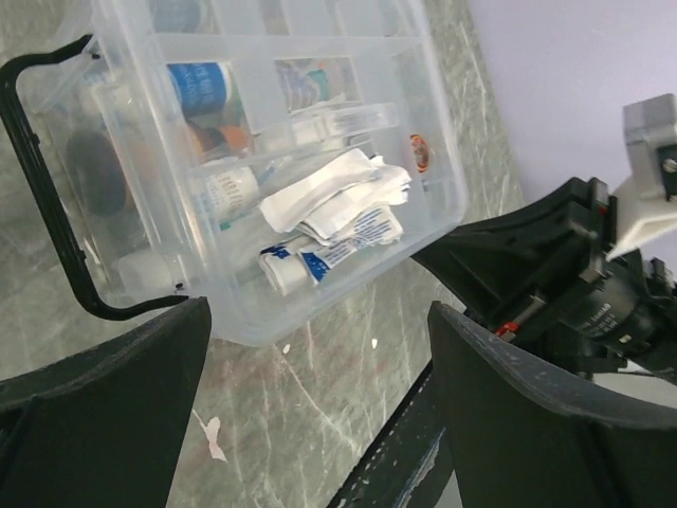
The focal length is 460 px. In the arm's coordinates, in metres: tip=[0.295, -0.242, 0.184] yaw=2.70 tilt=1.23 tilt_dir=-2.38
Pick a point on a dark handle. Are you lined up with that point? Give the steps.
Dark handle: at (48, 212)
Where the gripper would land if lowered vertically: (233, 316)
Offset right in the image ≈ -0.060 m
Offset up in the image ≈ 0.039 m
Image right, in the arm's axes = (cos(yaw), sin(yaw)) = (cos(2.70), sin(2.70)) = (-0.904, 0.427)
Image up, in the arm's axes = (-sin(yaw), cos(yaw)) = (-0.427, -0.904)
Move = offset right × image right + offset up × image up = -0.060 × (-0.904, 0.427) + 0.039 × (-0.427, -0.904) = (0.038, -0.061) m
Target = tip + move = (0.295, -0.242) + (0.038, -0.061) = (0.333, -0.303) m
Length of the move = √(0.038² + (-0.061)²) = 0.072 m
Lined up (within 0.02 m)? 0.072 ≥ 0.02, so no
